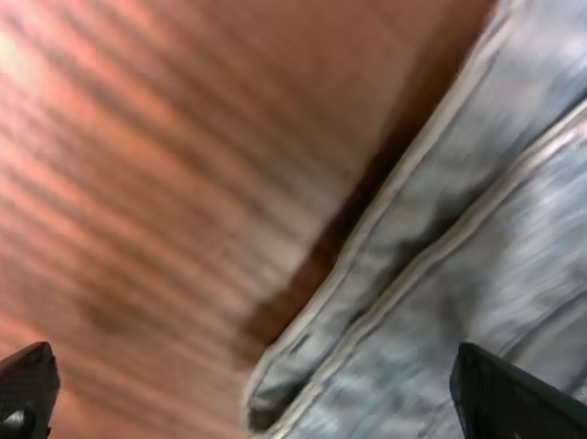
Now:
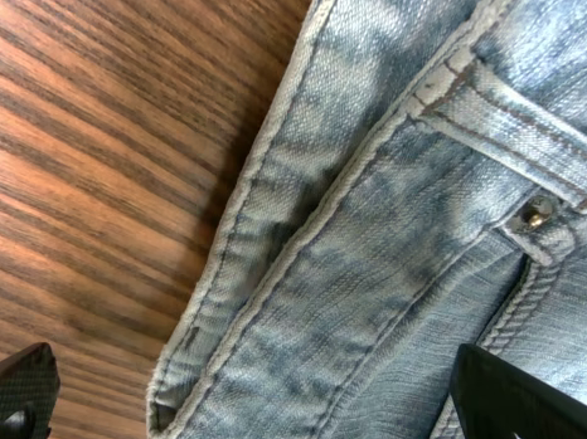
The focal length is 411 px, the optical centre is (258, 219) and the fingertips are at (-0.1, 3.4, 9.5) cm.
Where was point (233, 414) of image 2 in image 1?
[338, 420]
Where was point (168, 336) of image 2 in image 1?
[274, 338]
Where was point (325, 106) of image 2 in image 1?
[486, 125]
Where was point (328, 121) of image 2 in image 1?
[485, 139]
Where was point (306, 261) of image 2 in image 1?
[436, 275]
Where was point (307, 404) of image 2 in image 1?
[410, 419]
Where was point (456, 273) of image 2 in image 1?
[585, 301]
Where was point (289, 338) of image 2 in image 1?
[400, 352]
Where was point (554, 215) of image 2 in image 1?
out of view
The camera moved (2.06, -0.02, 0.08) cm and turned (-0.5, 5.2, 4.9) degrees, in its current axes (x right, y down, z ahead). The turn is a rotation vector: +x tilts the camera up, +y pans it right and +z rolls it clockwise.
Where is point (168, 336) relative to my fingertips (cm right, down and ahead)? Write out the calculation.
Match in image 1: (274, 338)
Lens distortion: small
With the camera's turn undone = (274, 338) rotated by (0.5, -5.2, -4.9) degrees = (247, 334)
Shift in x = 247 - 168 = 79 px
Pixels from centre = 247 - 258 = -11 px
Depth = (focal length * move right - pixels from centre * move ahead) / shift = (411 * 2.06 - (-11) * 0.08) / 79 = (846.66 - (-0.88)) / 79 = 847.54 / 79 = 10.7 cm
Right of the camera = (x - centre x) * depth / focal length = (168 - 258) * 10.7 / 411 = -2.3 cm
Down from the camera = (y - centre y) * depth / focal length = (336 - 219) * 10.7 / 411 = 3.0 cm
From the fingertips = (right, down, depth) - fingertips = (-2.3, 3.0, 10.7) - (-0.1, 3.4, 9.5) = (-2.2, -0.4, 1.2) cm
Between the fingers? maybe
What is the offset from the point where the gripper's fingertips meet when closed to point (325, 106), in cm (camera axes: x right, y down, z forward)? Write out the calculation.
Match in image 1: (486, 125)
Lens distortion: small
With the camera's turn undone = (486, 125) rotated by (0.5, -5.2, -4.9) degrees = (431, 109)
Shift in x = 431 - 325 = 106 px
Pixels from centre = 431 - 258 = 173 px
Depth = (focal length * move right - pixels from centre * move ahead) / shift = (411 * 2.06 - 173 * 0.08) / 106 = (846.66 - 13.84) / 106 = 832.82 / 106 = 7.9 cm
Right of the camera = (x - centre x) * depth / focal length = (325 - 258) * 7.9 / 411 = 1.3 cm
Down from the camera = (y - centre y) * depth / focal length = (106 - 219) * 7.9 / 411 = -2.2 cm
From the fingertips = (right, down, depth) - fingertips = (1.3, -2.2, 7.9) - (-0.1, 3.4, 9.5) = (1.4, -5.6, -1.6) cm
Between the fingers? no
